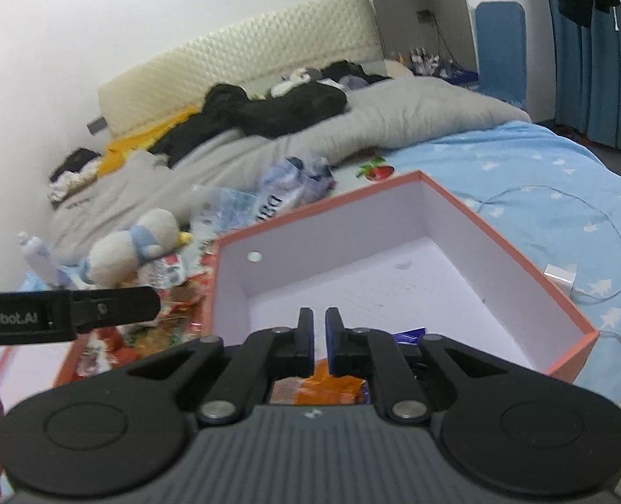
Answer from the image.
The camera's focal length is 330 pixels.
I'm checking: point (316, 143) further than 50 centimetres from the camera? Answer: yes
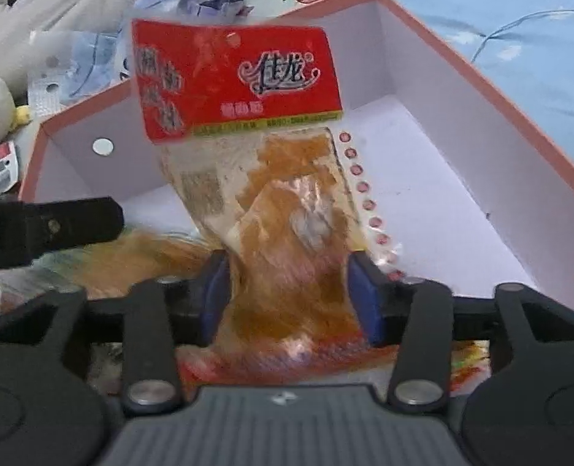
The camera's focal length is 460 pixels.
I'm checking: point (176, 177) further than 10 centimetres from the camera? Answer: yes
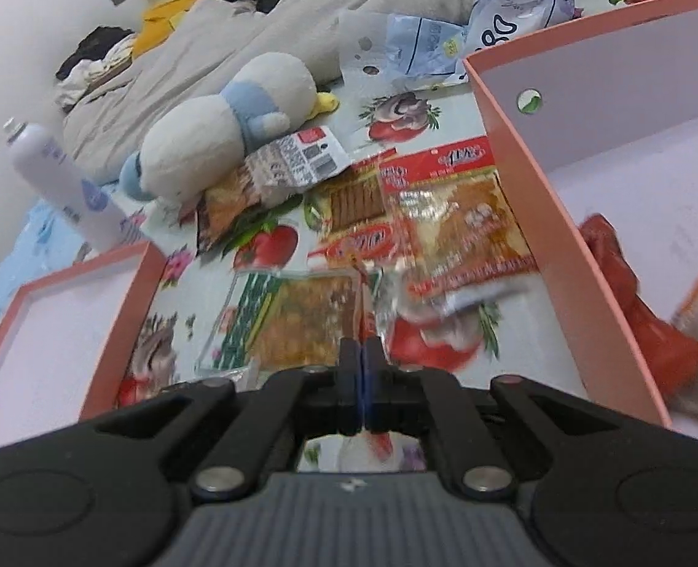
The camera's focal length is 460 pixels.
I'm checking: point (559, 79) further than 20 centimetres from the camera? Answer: yes
